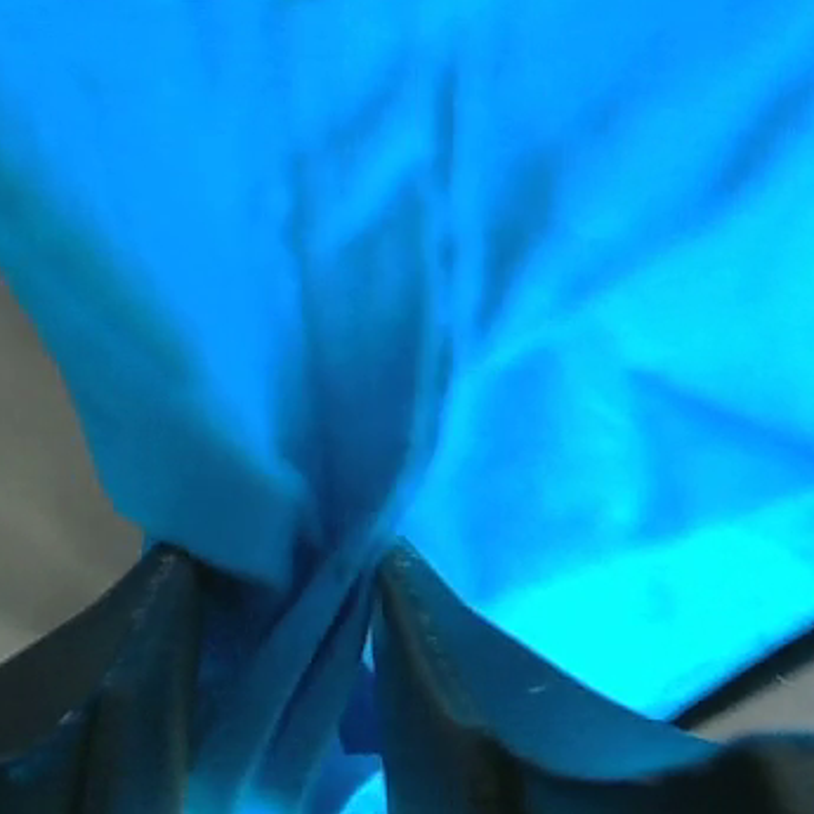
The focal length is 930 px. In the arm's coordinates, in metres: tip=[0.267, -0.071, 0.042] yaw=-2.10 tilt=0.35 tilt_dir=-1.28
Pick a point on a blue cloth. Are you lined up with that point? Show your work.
Blue cloth: pixel (539, 225)
Spot straight below the gripper: (281, 553)
Error right in the image ≈ 0.053 m
Error up in the image ≈ 0.039 m
Image right, in the arm's axes = (cos(yaw), sin(yaw)) = (cos(-2.10), sin(-2.10)) = (-0.505, -0.863)
Image up, in the arm's axes = (-sin(yaw), cos(yaw)) = (0.863, -0.505)
Move = error right × image right + error up × image up = 0.053 × (-0.505, -0.863) + 0.039 × (0.863, -0.505) = (0.007, -0.065) m
New position = tip + move = (0.267, -0.071) + (0.007, -0.065) = (0.274, -0.136) m
Distance to move = √(0.007² + (-0.065)²) = 0.065 m
Lined up (within 0.02 m)? 0.065 ≥ 0.02, so no
